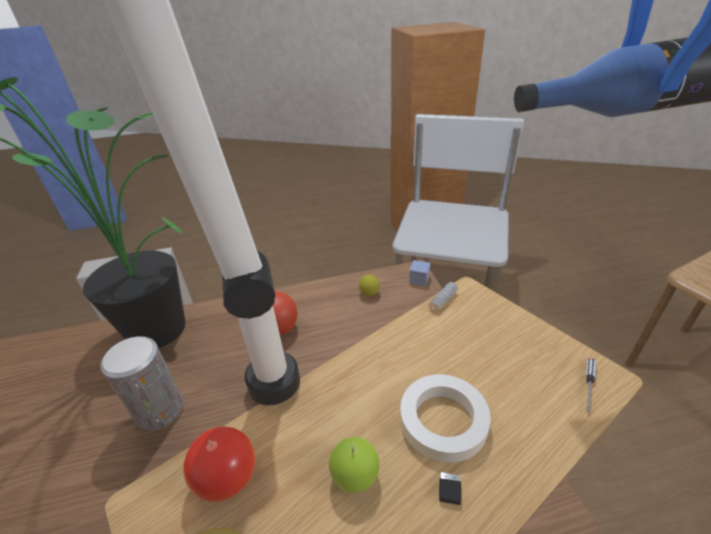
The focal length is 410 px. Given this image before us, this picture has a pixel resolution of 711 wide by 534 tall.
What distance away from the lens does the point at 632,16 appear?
47.6 cm

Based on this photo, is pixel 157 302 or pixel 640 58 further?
pixel 157 302

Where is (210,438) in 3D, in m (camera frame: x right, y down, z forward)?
(-0.166, 0.196, 0.466)

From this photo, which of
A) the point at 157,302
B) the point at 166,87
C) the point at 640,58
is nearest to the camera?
the point at 166,87

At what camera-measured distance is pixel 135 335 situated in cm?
64.7

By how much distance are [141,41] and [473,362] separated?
0.565 meters

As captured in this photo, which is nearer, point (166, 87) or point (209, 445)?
point (166, 87)

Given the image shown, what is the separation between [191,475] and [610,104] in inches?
24.97

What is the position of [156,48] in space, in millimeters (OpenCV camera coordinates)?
(-155, -169, 317)

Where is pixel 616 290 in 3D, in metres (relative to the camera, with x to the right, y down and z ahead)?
(1.299, 0.119, 2.020)

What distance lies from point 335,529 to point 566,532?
0.251 metres

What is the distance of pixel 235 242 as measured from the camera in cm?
43.2

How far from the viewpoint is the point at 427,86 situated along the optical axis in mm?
1882

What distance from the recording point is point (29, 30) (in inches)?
83.47

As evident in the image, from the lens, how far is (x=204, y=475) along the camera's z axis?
440mm

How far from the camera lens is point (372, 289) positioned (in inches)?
29.05

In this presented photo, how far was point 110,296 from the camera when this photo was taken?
60.3 cm

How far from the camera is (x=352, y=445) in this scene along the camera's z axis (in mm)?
470

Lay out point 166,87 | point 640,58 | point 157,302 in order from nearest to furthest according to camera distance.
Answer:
point 166,87
point 640,58
point 157,302

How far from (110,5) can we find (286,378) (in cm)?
45.2

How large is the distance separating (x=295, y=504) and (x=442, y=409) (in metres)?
0.225

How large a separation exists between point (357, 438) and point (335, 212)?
7.809 feet

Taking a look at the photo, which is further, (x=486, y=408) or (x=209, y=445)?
(x=486, y=408)
